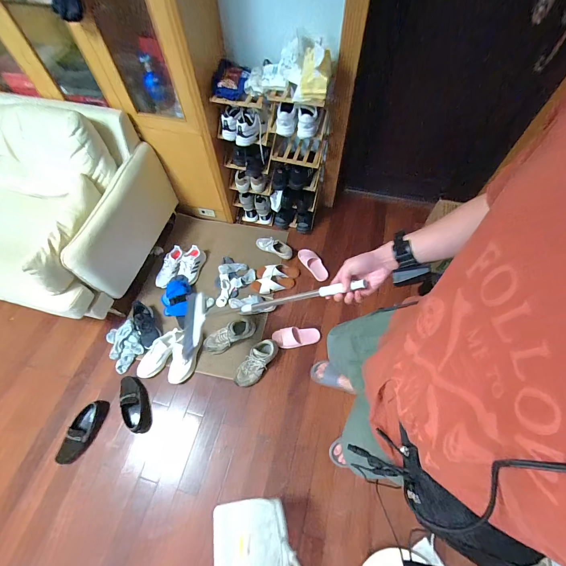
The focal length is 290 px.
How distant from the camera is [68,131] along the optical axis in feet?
4.595

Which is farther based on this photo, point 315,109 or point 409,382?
point 315,109

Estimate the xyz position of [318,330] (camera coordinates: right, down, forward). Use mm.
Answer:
(203, 272, 1649)

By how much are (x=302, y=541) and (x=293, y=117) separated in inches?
72.93

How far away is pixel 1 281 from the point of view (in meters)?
1.416

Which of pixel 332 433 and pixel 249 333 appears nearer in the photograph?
pixel 332 433

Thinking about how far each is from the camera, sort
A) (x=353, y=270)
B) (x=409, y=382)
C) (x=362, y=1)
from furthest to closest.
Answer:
(x=362, y=1) > (x=353, y=270) > (x=409, y=382)

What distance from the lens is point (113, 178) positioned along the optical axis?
1.657 meters

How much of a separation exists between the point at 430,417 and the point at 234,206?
1943 millimetres

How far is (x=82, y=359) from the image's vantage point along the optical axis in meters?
1.715

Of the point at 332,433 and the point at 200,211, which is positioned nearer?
the point at 332,433

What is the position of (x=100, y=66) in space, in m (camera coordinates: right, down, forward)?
(-0.858, -1.017, 1.347)

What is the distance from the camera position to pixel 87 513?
128.5 cm

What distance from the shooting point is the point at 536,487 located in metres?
0.203

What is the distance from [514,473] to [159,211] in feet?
7.008

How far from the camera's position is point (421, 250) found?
0.573 metres

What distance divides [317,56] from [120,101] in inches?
40.25

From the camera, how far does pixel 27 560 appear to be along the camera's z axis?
119.9cm

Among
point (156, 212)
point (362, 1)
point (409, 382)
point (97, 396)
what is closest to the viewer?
point (409, 382)

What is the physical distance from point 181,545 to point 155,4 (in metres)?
2.213

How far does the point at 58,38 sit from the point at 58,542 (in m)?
2.464

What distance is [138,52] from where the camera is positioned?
4.412ft

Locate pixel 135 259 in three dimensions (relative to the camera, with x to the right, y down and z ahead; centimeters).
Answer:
(-93.2, -14.9, 181.0)
